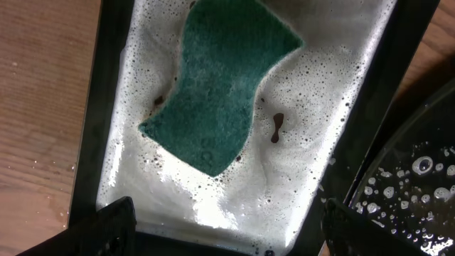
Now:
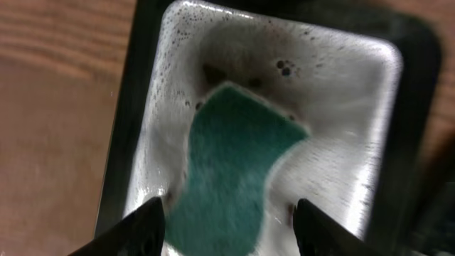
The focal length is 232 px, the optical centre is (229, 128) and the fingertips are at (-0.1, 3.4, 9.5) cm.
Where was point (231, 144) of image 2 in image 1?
[226, 43]
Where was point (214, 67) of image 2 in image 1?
out of view
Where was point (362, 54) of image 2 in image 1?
out of view
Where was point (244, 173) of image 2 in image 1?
[236, 77]
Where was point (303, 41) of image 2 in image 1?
out of view
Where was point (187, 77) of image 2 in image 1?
out of view
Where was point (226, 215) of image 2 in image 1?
[215, 115]
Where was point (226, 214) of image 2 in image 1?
[215, 114]
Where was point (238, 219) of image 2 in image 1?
[226, 120]
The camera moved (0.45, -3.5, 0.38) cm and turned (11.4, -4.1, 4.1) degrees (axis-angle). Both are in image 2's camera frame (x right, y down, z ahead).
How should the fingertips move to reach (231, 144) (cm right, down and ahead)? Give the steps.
Same point in image 1: (226, 43)
Lens distortion: small
With the camera's turn undone = (226, 43) rotated by (-11.4, 4.1, -4.1) degrees = (238, 92)
Disparity in y = 92 - 144 = -52 px
Pixels from centre = 92 - 128 = -36 px
Depth = (focal length * move down - pixels from centre * move ahead) / disparity = (232 * (-3.5) - (-36) * 0.38) / (-52) = (-812 - (-13.68)) / (-52) = -798.32 / (-52) = 15.4 cm
Right of the camera = (x - centre x) * depth / focal length = (231 - 229) * 15.4 / 232 = 0.1 cm
Down from the camera = (y - centre y) * depth / focal length = (144 - 128) * 15.4 / 232 = 1.1 cm
From the fingertips = (right, down, depth) - fingertips = (0.1, 1.1, 15.4) - (-0.1, 3.4, 9.5) = (0.2, -2.3, 5.9) cm
If I closed now, would that point be between the fingertips? no
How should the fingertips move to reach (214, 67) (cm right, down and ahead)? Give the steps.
Same point in image 1: out of view, so can't triangulate
Depth ≈ 16.9 cm
Right of the camera = (x - centre x) * depth / focal length = (214 - 229) * 16.9 / 232 = -1.1 cm
Down from the camera = (y - centre y) * depth / focal length = (67 - 128) * 16.9 / 232 = -4.4 cm
From the fingertips = (right, down, depth) - fingertips = (-1.1, -4.4, 16.9) - (-0.1, 3.4, 9.5) = (-1.0, -7.8, 7.4) cm
If I closed now, would that point be between the fingertips? no
